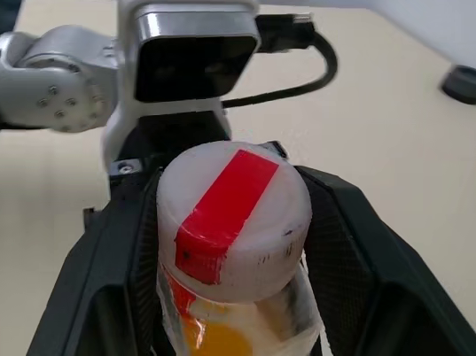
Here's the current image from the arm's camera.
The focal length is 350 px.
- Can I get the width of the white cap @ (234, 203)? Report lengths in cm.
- about 3.5cm
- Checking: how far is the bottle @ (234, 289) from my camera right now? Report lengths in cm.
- about 7.7cm
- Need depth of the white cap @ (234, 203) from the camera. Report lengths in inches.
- about 3.1in
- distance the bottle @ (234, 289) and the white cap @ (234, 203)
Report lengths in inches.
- about 0.7in
